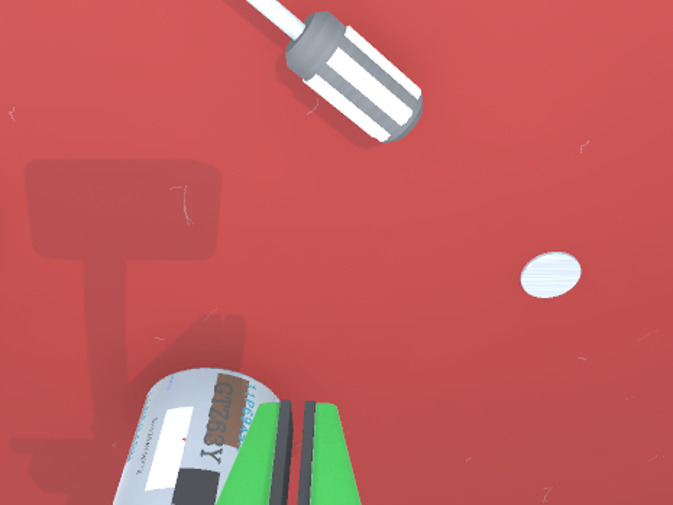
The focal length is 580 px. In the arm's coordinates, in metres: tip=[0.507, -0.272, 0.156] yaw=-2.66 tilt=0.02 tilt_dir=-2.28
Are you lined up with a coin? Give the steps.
Coin: pixel (550, 274)
Going straight down, the gripper lands at: (314, 162)
Error right in the image: about 0.101 m
Error up in the image: about -0.054 m
Image right, in the arm's axes = (cos(yaw), sin(yaw)) = (cos(-2.66), sin(-2.66)) = (-0.886, -0.463)
Image up, in the arm's axes = (-sin(yaw), cos(yaw)) = (0.463, -0.886)
Move = error right * image right + error up * image up = 0.101 * (-0.886, -0.463) + (-0.054) * (0.463, -0.886) = (-0.114, 0.001) m
Goal = tip + move = (0.507, -0.272) + (-0.114, 0.001) = (0.393, -0.271) m
Distance to move = sqrt((-0.114)^2 + 0.001^2) = 0.114 m
Lined up (within 0.02 m)? 0.114 >= 0.02, so no
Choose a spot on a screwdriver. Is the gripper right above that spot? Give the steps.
Screwdriver: pixel (346, 71)
Going straight down, the gripper lands at: (314, 162)
Error right in the image: about 0.012 m
Error up in the image: about 0.044 m
Image right, in the arm's axes = (cos(yaw), sin(yaw)) = (cos(-2.66), sin(-2.66)) = (-0.886, -0.463)
Image up, in the arm's axes = (-sin(yaw), cos(yaw)) = (0.463, -0.886)
Move = error right * image right + error up * image up = 0.012 * (-0.886, -0.463) + 0.044 * (0.463, -0.886) = (0.010, -0.045) m
Goal = tip + move = (0.507, -0.272) + (0.010, -0.045) = (0.517, -0.317) m
Distance to move = sqrt(0.010^2 + (-0.045)^2) = 0.046 m
Lined up (within 0.02 m)? 0.046 >= 0.02, so no
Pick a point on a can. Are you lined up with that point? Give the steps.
Can: pixel (188, 440)
Going straight down, the gripper lands at: (314, 162)
Error right in the image: about -0.057 m
Error up in the image: about -0.113 m
Image right, in the arm's axes = (cos(yaw), sin(yaw)) = (cos(-2.66), sin(-2.66)) = (-0.886, -0.463)
Image up, in the arm's axes = (-sin(yaw), cos(yaw)) = (0.463, -0.886)
Move = error right * image right + error up * image up = -0.057 * (-0.886, -0.463) + (-0.113) * (0.463, -0.886) = (-0.002, 0.127) m
Goal = tip + move = (0.507, -0.272) + (-0.002, 0.127) = (0.505, -0.145) m
Distance to move = sqrt((-0.002)^2 + 0.127^2) = 0.127 m
Lined up (within 0.02 m)? 0.127 >= 0.02, so no
